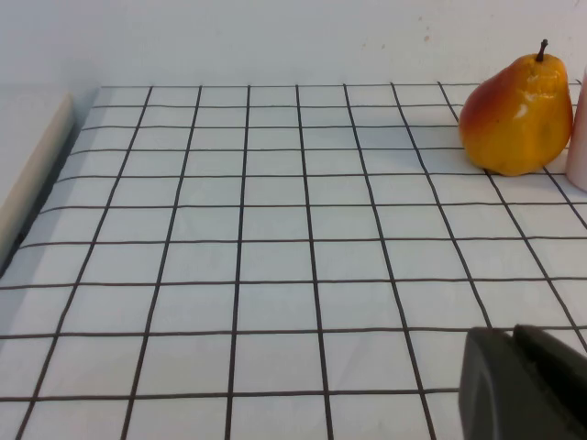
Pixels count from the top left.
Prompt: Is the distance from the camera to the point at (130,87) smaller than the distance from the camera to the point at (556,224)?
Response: No.

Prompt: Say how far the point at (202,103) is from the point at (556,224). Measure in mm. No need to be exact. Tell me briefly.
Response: ~343 mm

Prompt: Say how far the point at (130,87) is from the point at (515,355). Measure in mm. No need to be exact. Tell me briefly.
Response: Estimated: 558 mm.

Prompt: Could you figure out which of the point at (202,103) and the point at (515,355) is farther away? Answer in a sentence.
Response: The point at (202,103), it's more distant.

